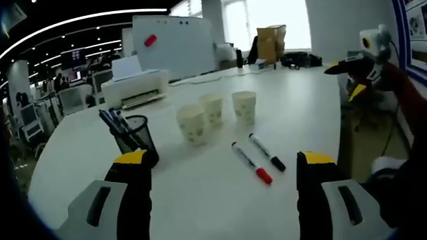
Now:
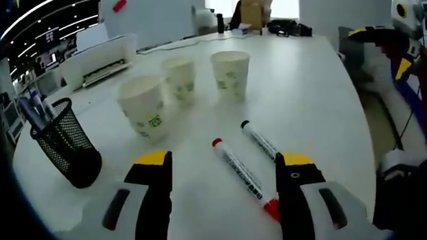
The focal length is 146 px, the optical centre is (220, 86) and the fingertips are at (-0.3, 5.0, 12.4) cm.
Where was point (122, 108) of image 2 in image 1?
[179, 124]
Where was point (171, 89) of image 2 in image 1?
[207, 115]
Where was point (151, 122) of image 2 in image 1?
[197, 133]
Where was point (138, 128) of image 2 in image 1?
[189, 136]
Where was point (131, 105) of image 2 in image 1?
[189, 122]
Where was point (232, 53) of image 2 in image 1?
[246, 92]
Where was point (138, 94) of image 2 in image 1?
[193, 115]
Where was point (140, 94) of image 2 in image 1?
[194, 116]
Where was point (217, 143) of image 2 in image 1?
[234, 144]
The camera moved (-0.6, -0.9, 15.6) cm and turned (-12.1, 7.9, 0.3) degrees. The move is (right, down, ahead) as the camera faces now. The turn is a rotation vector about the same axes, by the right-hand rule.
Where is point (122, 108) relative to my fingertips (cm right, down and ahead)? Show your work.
Match in image 1: (179, 124)
Lens distortion: too large to triangulate
Estimated depth ≈ 14.9 cm
Right of the camera ≈ -12.2 cm
Down from the camera ≈ 2.8 cm
Offset = (right, down, depth) - fingertips = (-12.2, 2.8, 14.9) - (-0.3, 5.0, 12.4) = (-11.9, -2.2, 2.5) cm
Between the fingers? no
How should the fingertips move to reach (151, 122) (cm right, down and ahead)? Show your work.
Match in image 1: (197, 133)
Lens distortion: too large to triangulate
Estimated depth ≈ 16.9 cm
Right of the camera ≈ -8.8 cm
Down from the camera ≈ 4.7 cm
Offset = (right, down, depth) - fingertips = (-8.8, 4.7, 16.9) - (-0.3, 5.0, 12.4) = (-8.5, -0.3, 4.5) cm
Between the fingers? no
